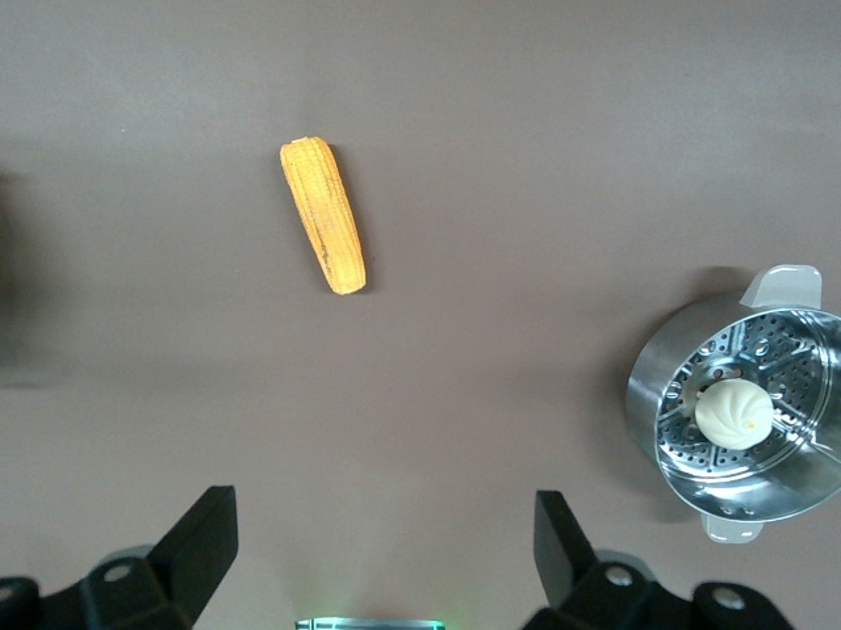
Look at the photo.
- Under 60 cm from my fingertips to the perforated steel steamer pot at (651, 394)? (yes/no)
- yes
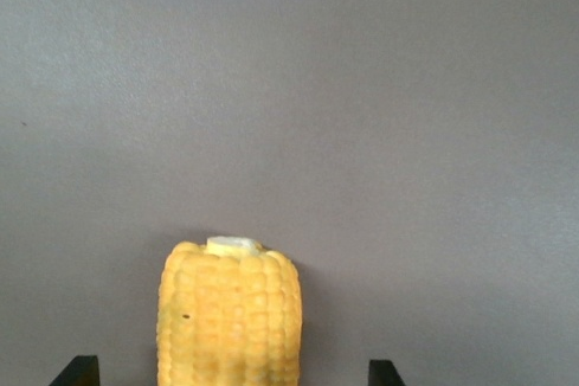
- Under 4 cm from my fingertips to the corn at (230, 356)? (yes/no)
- yes
